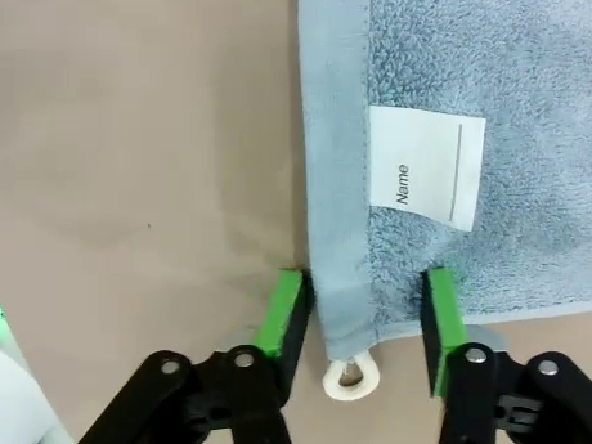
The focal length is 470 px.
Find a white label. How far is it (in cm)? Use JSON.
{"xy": [426, 153], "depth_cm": 13.5}
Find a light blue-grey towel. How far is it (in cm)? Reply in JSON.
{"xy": [569, 3], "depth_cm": 11.8}
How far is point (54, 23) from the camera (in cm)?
11.3
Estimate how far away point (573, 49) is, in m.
0.124
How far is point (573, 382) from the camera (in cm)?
8.8
